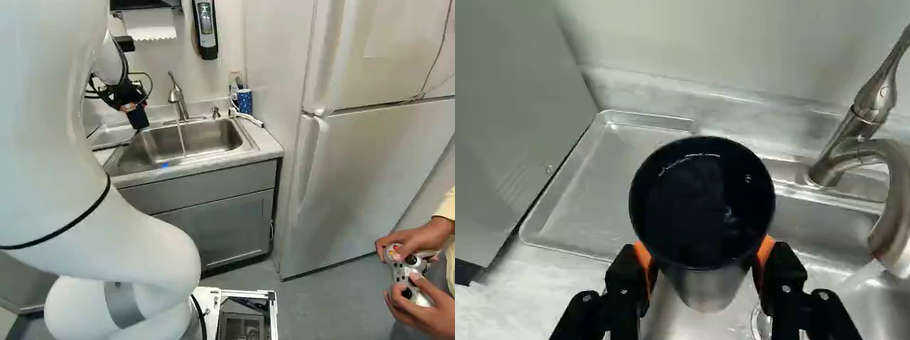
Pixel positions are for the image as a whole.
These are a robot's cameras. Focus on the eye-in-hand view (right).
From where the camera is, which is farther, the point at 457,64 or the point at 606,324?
the point at 457,64

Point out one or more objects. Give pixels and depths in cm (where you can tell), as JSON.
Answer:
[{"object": "silver tray", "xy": [583, 201], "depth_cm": 41.4}, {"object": "cup", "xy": [704, 198]}]

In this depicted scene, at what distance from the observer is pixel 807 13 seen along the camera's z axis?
32.2 cm

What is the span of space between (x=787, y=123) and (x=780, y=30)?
0.160m

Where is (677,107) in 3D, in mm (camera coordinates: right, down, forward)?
(-11, -131, 489)

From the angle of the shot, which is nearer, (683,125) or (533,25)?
(533,25)

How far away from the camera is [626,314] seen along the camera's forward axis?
0.347 ft

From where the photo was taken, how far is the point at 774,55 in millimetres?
380

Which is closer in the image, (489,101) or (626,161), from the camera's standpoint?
(489,101)

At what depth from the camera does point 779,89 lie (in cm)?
41.8

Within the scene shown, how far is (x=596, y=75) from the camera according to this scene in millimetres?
500

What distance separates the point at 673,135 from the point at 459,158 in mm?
338

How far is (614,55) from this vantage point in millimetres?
475

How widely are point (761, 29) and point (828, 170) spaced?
25.2cm

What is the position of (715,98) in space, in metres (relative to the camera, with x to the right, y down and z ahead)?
(0.066, -0.139, 0.447)

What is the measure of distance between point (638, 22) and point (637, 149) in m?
0.224

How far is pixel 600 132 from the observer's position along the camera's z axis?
0.516 m

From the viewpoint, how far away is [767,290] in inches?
4.54
